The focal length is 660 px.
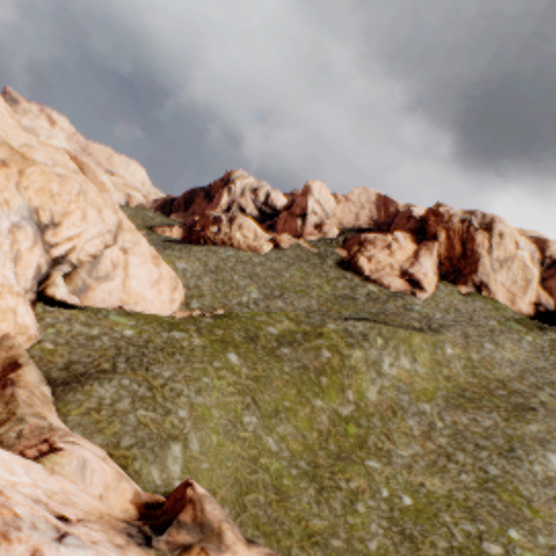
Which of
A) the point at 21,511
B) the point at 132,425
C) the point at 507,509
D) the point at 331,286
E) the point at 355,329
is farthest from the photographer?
the point at 331,286

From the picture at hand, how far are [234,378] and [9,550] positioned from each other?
27365mm

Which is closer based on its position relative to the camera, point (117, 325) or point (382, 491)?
point (382, 491)

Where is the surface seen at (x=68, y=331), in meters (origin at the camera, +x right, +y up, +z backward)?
(-13.05, -3.54, -40.11)

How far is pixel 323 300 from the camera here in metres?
76.8

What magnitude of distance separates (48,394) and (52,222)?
13221 mm

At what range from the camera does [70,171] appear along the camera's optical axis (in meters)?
46.7

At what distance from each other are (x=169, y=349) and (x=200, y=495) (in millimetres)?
16085

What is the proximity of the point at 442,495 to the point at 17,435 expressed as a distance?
1105 inches

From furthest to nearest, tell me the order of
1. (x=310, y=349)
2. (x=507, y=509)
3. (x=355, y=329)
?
(x=355, y=329)
(x=310, y=349)
(x=507, y=509)

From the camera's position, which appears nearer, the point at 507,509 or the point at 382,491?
the point at 382,491

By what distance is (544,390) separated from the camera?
67853 millimetres

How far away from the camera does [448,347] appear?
219 feet

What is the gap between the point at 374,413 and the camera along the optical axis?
4816 centimetres

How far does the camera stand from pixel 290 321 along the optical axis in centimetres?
5449

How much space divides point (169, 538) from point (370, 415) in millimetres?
26428

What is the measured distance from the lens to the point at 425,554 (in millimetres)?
34800

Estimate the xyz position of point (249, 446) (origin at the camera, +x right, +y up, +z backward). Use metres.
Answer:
(-1.68, -9.93, -36.90)

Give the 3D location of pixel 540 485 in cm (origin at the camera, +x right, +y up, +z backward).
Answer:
(1961, -1580, -4848)

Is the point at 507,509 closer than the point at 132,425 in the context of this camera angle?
No

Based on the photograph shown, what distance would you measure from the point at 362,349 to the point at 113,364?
938 inches

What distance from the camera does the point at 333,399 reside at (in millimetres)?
46884

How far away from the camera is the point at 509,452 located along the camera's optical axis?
2018 inches
